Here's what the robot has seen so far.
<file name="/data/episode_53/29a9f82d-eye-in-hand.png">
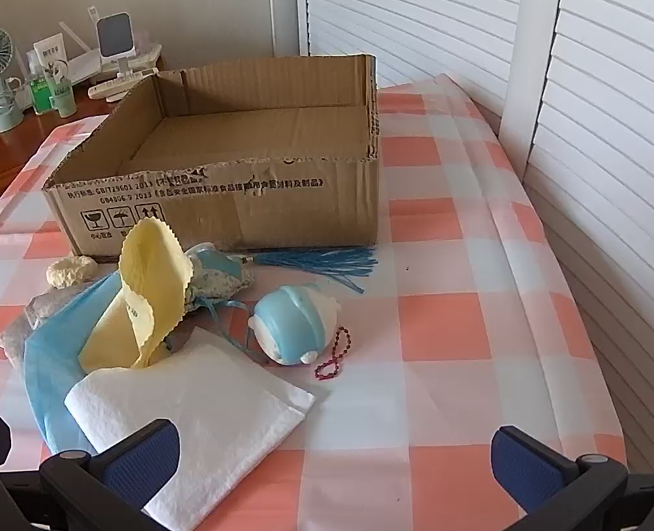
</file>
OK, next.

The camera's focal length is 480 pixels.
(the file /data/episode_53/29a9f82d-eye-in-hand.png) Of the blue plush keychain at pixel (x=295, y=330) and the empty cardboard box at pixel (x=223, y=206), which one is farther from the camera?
The empty cardboard box.
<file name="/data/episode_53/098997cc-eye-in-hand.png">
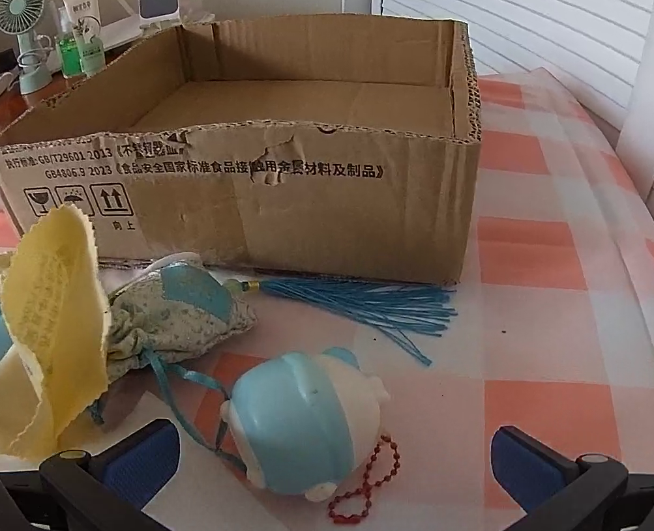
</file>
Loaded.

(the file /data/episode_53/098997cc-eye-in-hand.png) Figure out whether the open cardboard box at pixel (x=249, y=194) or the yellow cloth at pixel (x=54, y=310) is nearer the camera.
The yellow cloth.
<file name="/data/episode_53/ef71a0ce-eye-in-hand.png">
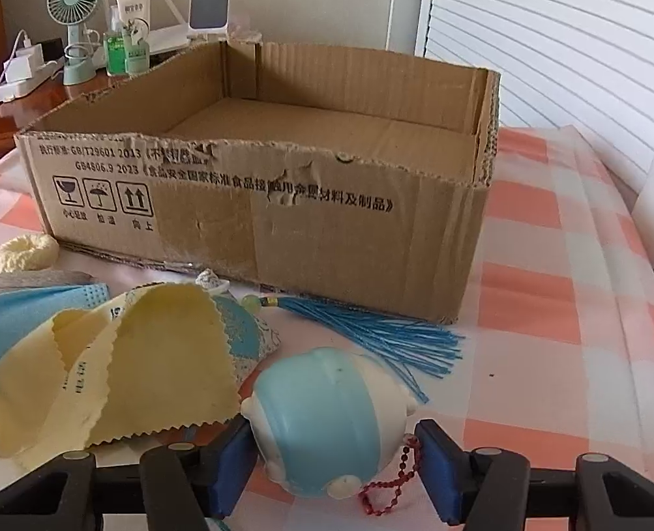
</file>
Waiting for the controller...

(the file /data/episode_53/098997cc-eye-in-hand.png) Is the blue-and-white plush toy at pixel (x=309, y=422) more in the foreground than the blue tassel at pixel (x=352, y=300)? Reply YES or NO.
YES.
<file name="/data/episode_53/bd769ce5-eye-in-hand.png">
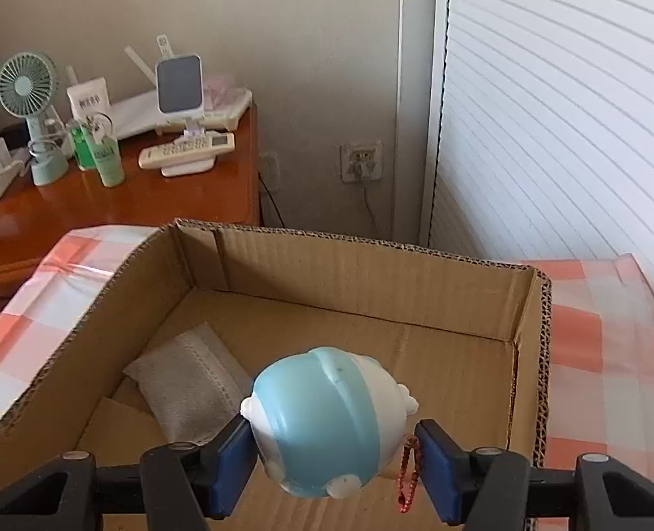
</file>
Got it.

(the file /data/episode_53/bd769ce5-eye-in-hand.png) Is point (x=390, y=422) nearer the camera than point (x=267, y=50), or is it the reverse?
Point (x=390, y=422).
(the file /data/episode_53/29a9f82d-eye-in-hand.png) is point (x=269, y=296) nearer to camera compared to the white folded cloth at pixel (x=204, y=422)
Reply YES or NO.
NO.
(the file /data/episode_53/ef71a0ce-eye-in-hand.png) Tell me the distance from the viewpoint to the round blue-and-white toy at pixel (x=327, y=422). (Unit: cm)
About 11.6 cm.
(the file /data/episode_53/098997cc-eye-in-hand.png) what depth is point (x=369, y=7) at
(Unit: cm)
About 94.5 cm.
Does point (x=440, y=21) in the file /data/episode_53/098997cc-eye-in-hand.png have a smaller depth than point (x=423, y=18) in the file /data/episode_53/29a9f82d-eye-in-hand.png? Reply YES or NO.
YES.
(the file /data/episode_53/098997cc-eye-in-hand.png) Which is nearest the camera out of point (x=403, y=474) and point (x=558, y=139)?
Point (x=403, y=474).
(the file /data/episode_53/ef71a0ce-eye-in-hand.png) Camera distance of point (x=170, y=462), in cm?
About 8.6 cm.
